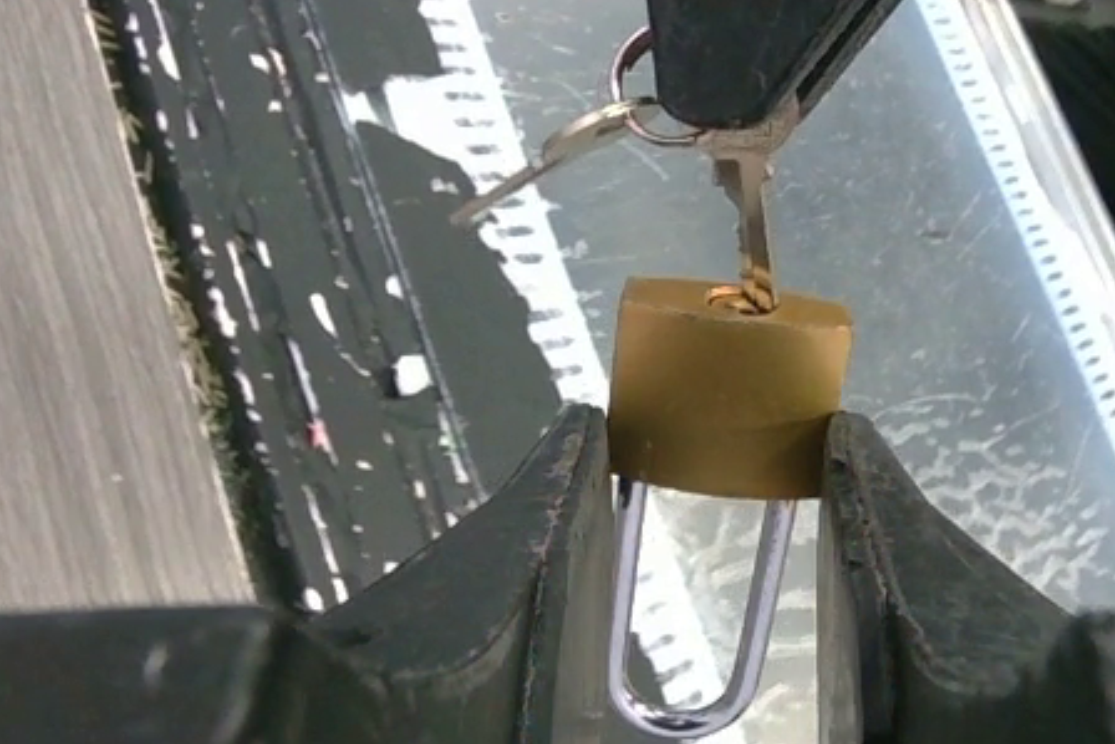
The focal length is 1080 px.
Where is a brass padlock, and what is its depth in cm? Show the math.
Pixel: (725, 374)
Opposite edges: (612, 376), (837, 406)
Span in the image = sqrt((837 - 612)**2 + (406 - 376)**2) = 227 px
Actual span ~ 2.9 cm
Depth = focal length * actual span / span in the image = 1080 * 2.9 / 227 = 13.8 cm
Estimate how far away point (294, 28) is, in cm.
36.3
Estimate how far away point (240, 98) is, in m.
0.34
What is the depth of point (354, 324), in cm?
33.8
